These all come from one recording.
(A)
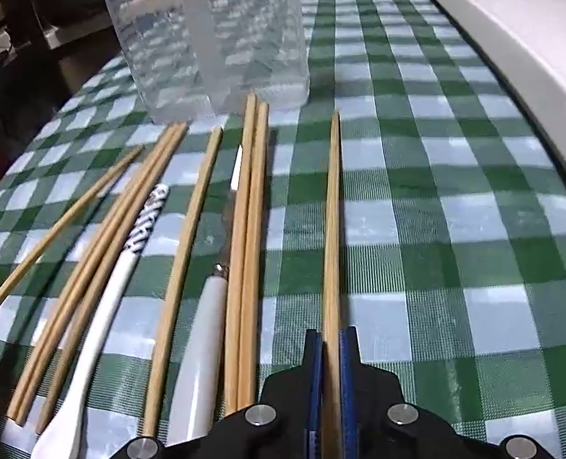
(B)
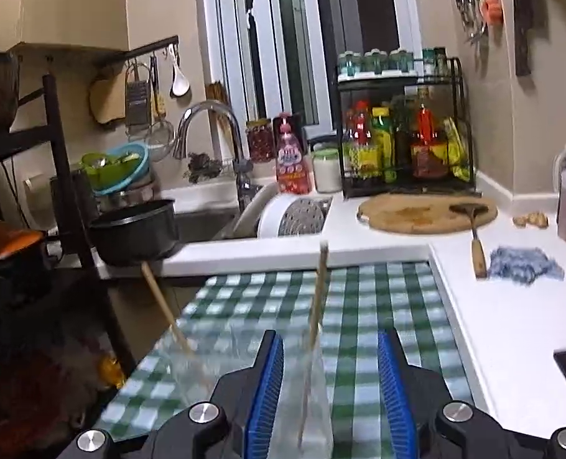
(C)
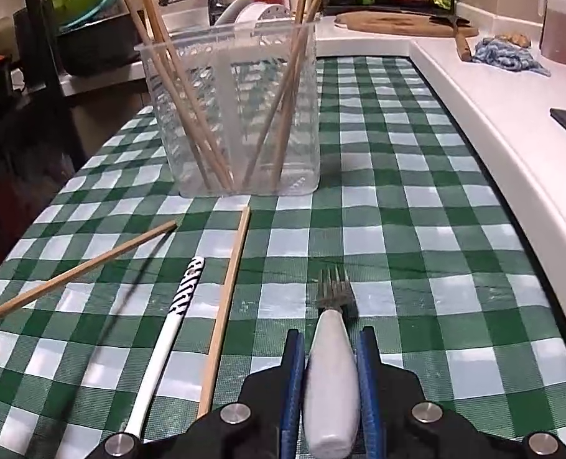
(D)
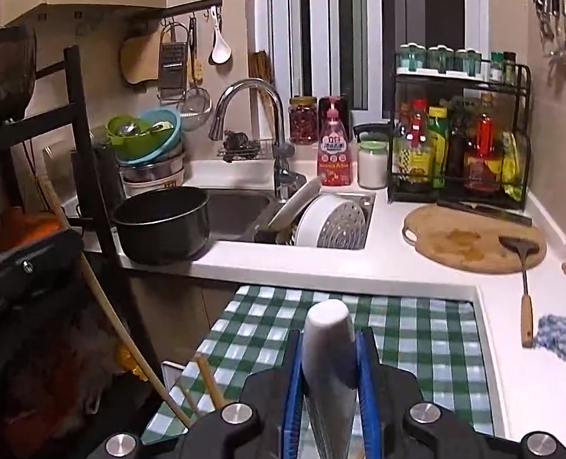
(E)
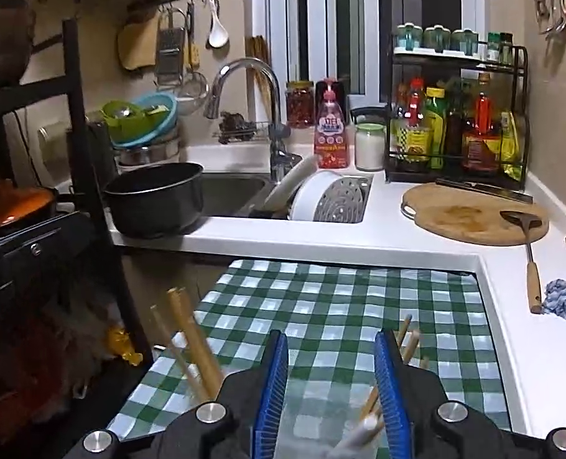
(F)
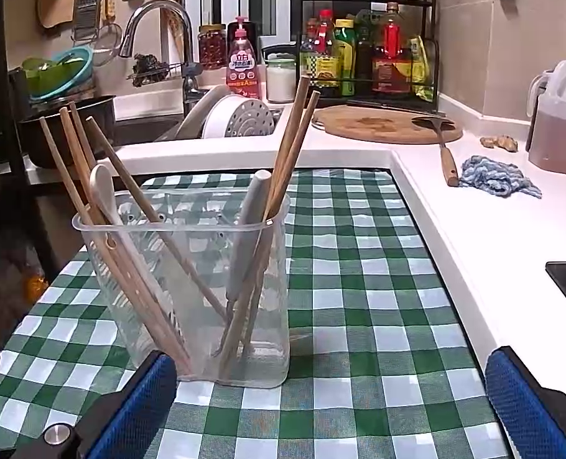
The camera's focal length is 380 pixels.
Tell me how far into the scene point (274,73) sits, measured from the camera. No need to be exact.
43 in.
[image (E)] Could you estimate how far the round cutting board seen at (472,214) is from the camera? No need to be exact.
30 in.
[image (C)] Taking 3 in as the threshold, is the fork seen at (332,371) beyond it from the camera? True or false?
True.
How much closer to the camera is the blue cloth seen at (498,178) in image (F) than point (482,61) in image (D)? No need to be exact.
15 in.
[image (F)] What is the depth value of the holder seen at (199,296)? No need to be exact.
10 in.
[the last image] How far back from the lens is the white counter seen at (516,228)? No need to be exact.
16 in.
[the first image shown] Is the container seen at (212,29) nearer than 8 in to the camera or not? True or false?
False.
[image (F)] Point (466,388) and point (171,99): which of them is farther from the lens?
Point (171,99).
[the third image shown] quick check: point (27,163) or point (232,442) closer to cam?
Point (232,442).
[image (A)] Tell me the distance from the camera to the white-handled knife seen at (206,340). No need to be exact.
6 in.
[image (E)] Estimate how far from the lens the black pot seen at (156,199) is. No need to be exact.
28 in.
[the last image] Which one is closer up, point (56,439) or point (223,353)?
Point (56,439).
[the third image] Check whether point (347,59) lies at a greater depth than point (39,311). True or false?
True.
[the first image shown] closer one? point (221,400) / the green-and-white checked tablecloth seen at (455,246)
Point (221,400).
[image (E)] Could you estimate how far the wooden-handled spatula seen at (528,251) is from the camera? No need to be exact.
23 in.
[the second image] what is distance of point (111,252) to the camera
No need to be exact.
32 in.
